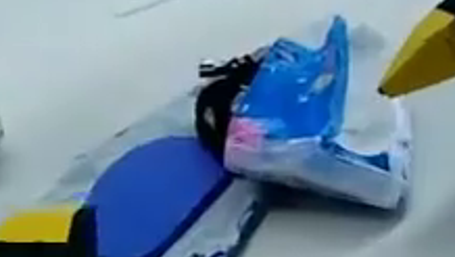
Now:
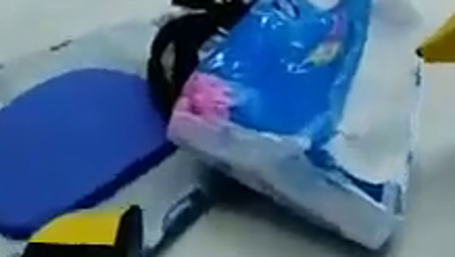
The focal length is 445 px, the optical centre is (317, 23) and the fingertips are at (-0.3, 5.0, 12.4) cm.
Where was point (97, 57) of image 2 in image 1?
[157, 130]
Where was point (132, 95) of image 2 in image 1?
[191, 150]
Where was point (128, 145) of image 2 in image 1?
[199, 183]
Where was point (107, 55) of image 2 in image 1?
[166, 127]
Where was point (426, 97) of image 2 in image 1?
[406, 105]
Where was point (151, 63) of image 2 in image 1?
[198, 123]
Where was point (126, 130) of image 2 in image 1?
[194, 174]
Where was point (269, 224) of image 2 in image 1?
[310, 211]
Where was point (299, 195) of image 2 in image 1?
[325, 180]
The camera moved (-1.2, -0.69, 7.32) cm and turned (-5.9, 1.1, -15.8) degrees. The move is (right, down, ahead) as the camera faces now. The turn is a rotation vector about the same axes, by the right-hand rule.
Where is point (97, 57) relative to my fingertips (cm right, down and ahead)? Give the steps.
In image 1: (157, 130)
Lens distortion: too large to triangulate
Estimated depth ≈ 22.1 cm
Right of the camera ≈ -12.0 cm
Down from the camera ≈ 1.9 cm
Offset = (right, down, depth) - fingertips = (-12.0, 1.9, 22.1) - (-0.3, 5.0, 12.4) = (-11.7, -3.1, 9.7) cm
Between the fingers? no
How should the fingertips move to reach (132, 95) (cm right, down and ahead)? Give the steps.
In image 1: (191, 150)
Lens distortion: large, but it mostly cancels out here
With the camera's turn undone = (191, 150) rotated by (5.9, -1.1, 15.8) degrees = (161, 64)
Parallax in y = 64 - 95 = -31 px
Pixels from centre = 64 - 23 = 41 px
Depth = (focal length × move down - pixels from centre × move ahead) / parallax = (445 × (-0.69) - 41 × 7.32) / (-31) = (-307.05 - 300.12) / (-31) = -607.17 / (-31) = 19.6 cm
Right of the camera ≈ -8.8 cm
Down from the camera ≈ 3.4 cm
Offset = (right, down, depth) - fingertips = (-8.8, 3.4, 19.6) - (-0.3, 5.0, 12.4) = (-8.5, -1.6, 7.2) cm
Between the fingers? no
